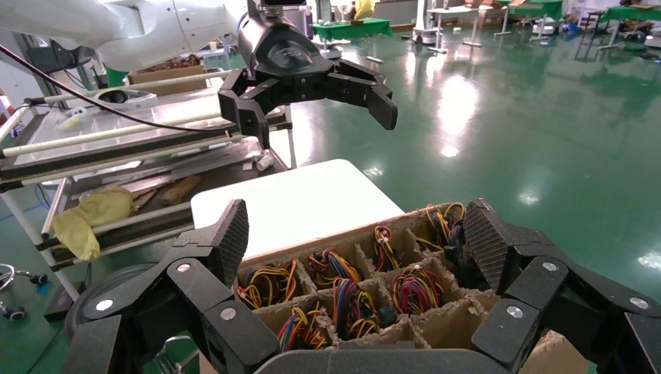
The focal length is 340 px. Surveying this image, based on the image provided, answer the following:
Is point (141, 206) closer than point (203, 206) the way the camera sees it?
No

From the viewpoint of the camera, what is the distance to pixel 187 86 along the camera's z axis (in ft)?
5.884

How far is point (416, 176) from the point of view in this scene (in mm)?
2586

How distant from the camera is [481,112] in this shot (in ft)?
11.583

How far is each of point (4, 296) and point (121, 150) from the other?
125.6cm

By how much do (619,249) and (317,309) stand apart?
7.136 feet

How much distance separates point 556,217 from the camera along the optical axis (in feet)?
6.992

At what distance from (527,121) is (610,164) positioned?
0.875 m

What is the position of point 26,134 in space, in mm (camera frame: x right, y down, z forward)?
(-1210, -223, 1331)

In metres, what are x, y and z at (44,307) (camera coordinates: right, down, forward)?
(-1.466, 0.594, 1.713)

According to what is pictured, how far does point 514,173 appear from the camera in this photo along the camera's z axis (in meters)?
2.572

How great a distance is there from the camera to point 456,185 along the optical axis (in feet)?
8.129

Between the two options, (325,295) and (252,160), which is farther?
(252,160)

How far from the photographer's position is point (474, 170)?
263.6 centimetres

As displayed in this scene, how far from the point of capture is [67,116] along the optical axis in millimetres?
1467

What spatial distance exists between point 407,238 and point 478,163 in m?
2.428

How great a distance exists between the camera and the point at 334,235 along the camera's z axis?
521 mm

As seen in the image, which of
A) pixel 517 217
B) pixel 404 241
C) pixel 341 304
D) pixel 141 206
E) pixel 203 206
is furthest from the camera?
pixel 517 217

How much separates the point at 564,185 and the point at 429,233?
2379 millimetres

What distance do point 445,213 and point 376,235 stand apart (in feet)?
0.456

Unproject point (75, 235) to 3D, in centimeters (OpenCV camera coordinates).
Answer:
(-103.4, 18.1, 135.1)

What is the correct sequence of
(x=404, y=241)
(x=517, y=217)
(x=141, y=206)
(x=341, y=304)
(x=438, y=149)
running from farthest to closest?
(x=438, y=149), (x=517, y=217), (x=141, y=206), (x=404, y=241), (x=341, y=304)
